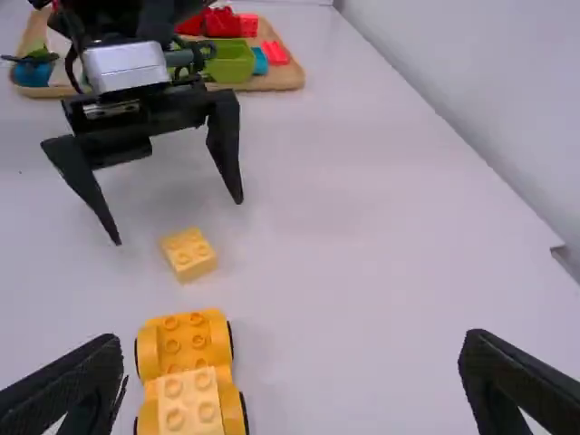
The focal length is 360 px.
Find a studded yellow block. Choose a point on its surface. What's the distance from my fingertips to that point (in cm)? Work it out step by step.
Where the fingertips would meet: pixel (293, 352), depth ≈ 9.5 cm
Studded yellow block: pixel (188, 251), depth ≈ 27.8 cm
Forward = object depth − fingertip depth = 27.8 − 9.5 = 18.3 cm
Right of the fingertips ≈ -8.1 cm
Down from the fingertips ≈ -1.2 cm
Distance = √(forward² + right² + down²) = √(18.3² + (-8.1)² + (-1.2)²) = 20.0 cm
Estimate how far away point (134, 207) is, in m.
0.33
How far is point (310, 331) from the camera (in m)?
0.27
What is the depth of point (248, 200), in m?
0.35
